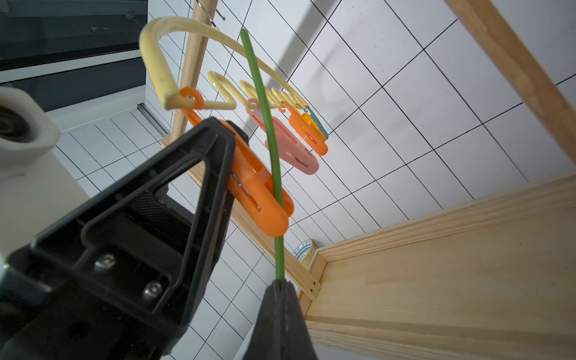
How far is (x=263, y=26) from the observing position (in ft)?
1.53

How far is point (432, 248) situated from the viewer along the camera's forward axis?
0.40 metres

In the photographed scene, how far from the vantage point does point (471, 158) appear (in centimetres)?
38.5

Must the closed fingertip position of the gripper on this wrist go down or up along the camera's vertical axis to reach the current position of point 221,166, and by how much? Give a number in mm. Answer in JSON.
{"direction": "up", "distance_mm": 56}

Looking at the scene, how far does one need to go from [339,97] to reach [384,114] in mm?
101

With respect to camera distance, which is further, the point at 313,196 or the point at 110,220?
the point at 313,196

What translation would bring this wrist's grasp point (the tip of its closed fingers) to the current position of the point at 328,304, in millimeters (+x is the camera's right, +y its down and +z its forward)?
(123, 245, 416)

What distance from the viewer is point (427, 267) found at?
0.38 m

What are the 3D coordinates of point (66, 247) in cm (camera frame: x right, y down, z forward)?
(-7.4, 2.2, 6.9)

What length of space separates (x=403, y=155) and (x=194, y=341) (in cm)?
84.1

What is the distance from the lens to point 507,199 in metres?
0.32

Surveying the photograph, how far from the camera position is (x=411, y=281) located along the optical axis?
384mm

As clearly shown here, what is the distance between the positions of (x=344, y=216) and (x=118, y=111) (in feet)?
3.66

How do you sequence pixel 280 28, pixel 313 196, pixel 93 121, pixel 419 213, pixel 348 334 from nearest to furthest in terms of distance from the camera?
pixel 348 334
pixel 280 28
pixel 419 213
pixel 313 196
pixel 93 121

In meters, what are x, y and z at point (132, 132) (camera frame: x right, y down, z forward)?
(-0.691, -0.211, 0.945)

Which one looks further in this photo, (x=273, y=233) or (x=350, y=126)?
(x=350, y=126)

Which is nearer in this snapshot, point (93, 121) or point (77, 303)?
point (77, 303)

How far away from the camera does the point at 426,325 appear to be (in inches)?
12.24

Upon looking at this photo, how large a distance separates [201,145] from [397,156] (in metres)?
0.48

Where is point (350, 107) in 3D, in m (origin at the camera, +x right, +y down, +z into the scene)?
(0.160, -0.152, 0.452)

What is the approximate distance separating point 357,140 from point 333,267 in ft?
1.18

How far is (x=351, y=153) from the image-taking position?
50.9 cm

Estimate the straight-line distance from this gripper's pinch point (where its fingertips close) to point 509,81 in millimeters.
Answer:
240

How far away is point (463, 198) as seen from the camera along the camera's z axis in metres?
0.42

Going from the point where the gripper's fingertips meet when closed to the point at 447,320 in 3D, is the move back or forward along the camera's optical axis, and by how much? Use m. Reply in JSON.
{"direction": "forward", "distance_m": 0.200}

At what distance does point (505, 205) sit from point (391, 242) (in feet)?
0.69

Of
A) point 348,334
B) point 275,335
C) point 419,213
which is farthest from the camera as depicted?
point 419,213
